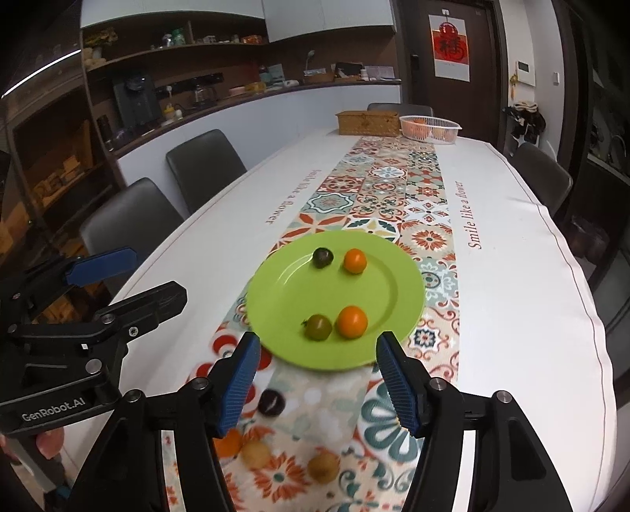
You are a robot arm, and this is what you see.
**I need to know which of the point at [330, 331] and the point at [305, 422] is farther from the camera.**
the point at [330, 331]

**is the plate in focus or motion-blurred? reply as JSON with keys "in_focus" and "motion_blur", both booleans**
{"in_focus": true, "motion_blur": false}

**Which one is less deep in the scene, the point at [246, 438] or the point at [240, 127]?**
the point at [246, 438]

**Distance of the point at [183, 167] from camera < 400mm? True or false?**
false

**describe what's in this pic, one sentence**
A black gripper with blue-padded fingers is held over a long dining table with a green plate of small round fruit-like items, with more round items near the gripper and chairs, shelves and a dark door in the background.

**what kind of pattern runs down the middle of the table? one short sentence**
It's a patchwork of colourful tile-like squares with floral and geometric designs.

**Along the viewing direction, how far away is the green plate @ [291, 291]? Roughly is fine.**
~315mm

